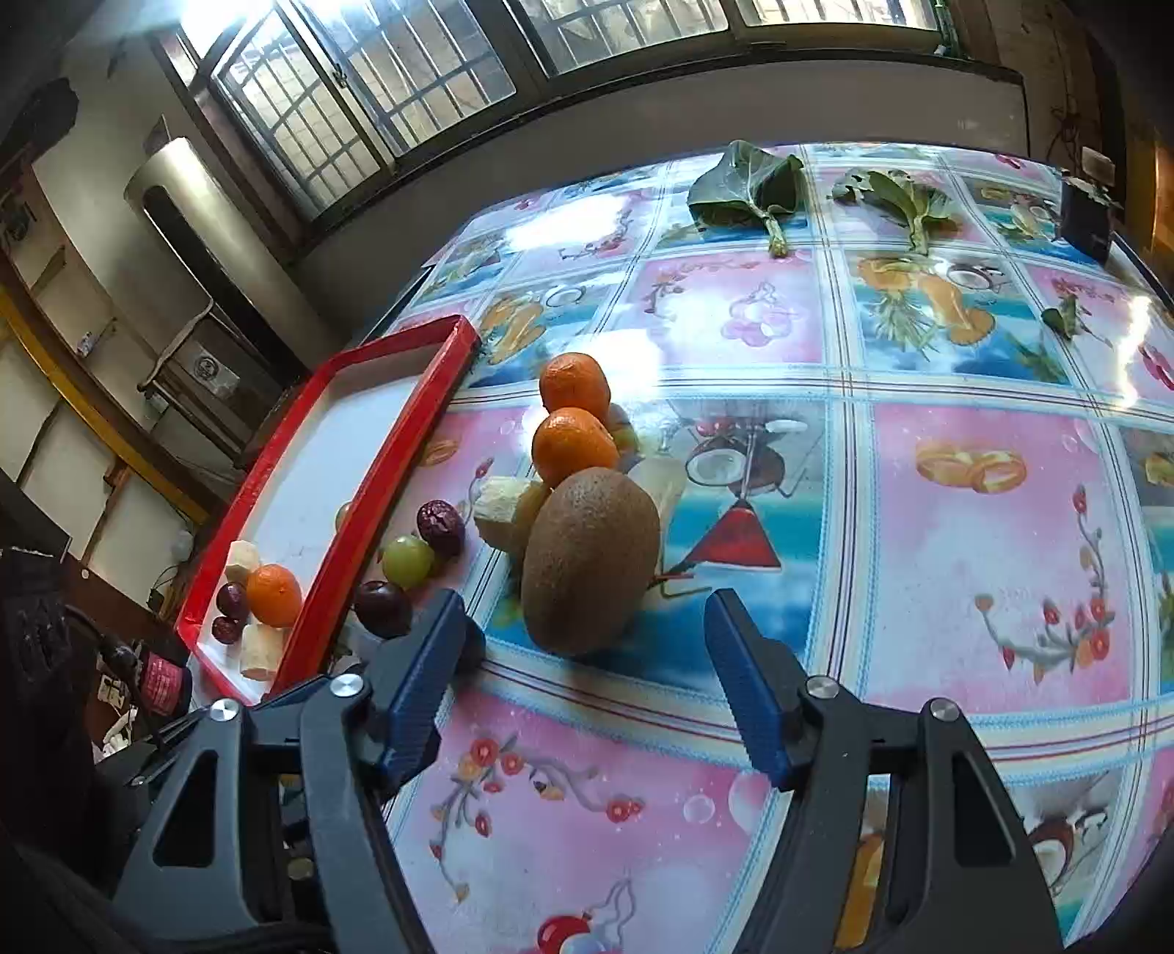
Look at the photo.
To keep a tool well away from the kiwi, on which side of the green grape at (409, 558) should it wait, left or right in the image?
A) left
B) right
Answer: A
If a tracker's offset is estimated x minus true x (rightward positive), and it put the estimate on the green grape at (409, 558) when the truth was the kiwi, is the offset negative or positive?
A) negative
B) positive
Answer: A
Suppose a sound pulse were emitted from the camera. Which would it hit sooner, the green grape at (409, 558) or the kiwi?
A) the green grape
B) the kiwi
Answer: B
